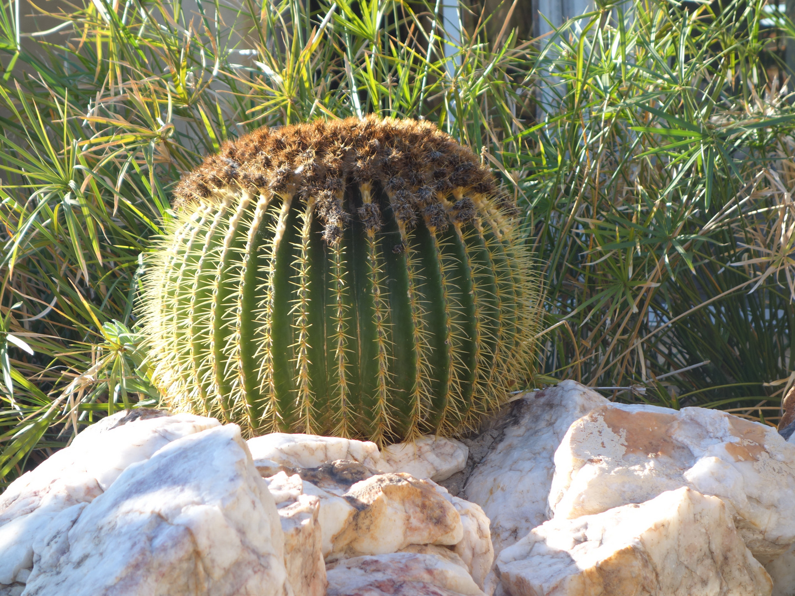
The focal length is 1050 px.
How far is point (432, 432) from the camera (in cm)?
138.8
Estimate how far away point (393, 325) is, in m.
1.294
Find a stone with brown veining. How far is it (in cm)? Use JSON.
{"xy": [395, 516], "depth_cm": 109.8}
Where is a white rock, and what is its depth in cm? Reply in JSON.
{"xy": [526, 460], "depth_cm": 133.0}
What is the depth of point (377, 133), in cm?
131.8
